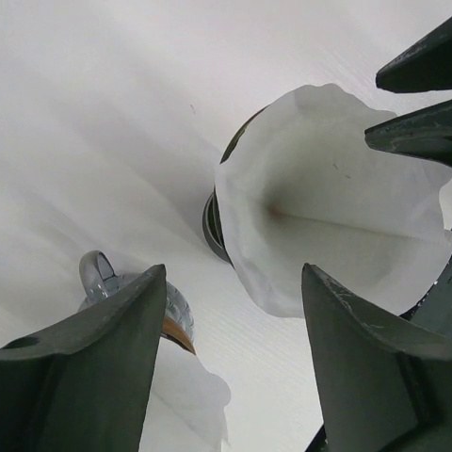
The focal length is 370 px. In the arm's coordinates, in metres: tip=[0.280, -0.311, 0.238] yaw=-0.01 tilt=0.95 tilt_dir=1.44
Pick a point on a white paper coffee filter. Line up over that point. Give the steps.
White paper coffee filter: at (306, 195)
Where the gripper would land: (199, 259)
Error right in the picture ≈ 0.054 m
Error up in the picture ≈ 0.042 m
Picture right, in the arm's axes = (cos(yaw), sin(yaw)) = (cos(-0.01), sin(-0.01)) = (1.000, -0.010)
Picture up, in the arm's axes = (-sin(yaw), cos(yaw)) = (0.010, 1.000)
Move = error right × picture right + error up × picture up = 0.054 × (1.000, -0.010) + 0.042 × (0.010, 1.000) = (0.054, 0.041) m
Goal = tip + move = (0.280, -0.311) + (0.054, 0.041) = (0.334, -0.270) m
Length of the move = √(0.054² + 0.041²) = 0.068 m
Lined up to begin with (within 0.02 m)? 0.068 ≥ 0.02, so no
